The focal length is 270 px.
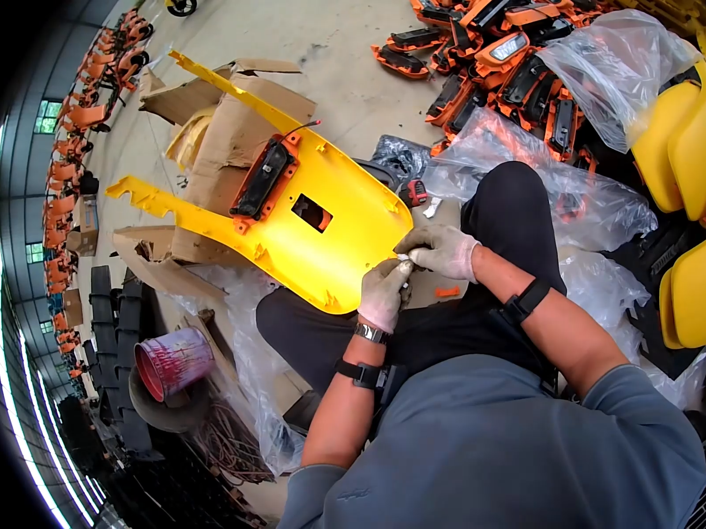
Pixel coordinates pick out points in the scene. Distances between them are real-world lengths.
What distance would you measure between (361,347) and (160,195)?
535 mm

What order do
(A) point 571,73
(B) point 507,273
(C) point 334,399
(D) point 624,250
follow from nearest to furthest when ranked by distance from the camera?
(B) point 507,273 → (C) point 334,399 → (A) point 571,73 → (D) point 624,250

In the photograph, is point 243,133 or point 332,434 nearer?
point 332,434

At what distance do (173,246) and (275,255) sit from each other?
0.27m

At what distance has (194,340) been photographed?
3.699 feet

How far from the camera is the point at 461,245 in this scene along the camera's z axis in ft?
1.14

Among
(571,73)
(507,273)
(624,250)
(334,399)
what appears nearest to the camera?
(507,273)

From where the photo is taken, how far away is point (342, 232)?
589 mm

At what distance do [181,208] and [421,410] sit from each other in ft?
1.97

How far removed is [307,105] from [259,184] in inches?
10.05

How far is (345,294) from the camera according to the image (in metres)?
0.57

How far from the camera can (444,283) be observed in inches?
32.28

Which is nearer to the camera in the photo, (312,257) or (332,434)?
(332,434)

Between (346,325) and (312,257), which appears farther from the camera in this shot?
(312,257)

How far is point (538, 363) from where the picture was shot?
319 millimetres

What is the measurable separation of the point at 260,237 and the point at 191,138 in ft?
2.29

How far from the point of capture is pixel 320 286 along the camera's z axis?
0.58m

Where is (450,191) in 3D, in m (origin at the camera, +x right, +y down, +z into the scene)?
(0.282, -0.218, 0.741)

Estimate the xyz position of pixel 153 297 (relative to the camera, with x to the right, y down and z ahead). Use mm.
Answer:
(-1427, 223, 1524)

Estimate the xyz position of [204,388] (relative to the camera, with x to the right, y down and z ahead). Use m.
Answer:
(-0.848, 0.673, 1.229)

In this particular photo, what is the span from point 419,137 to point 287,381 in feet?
3.77

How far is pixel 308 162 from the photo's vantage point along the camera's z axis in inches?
22.94

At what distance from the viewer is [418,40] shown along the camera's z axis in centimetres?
69.9
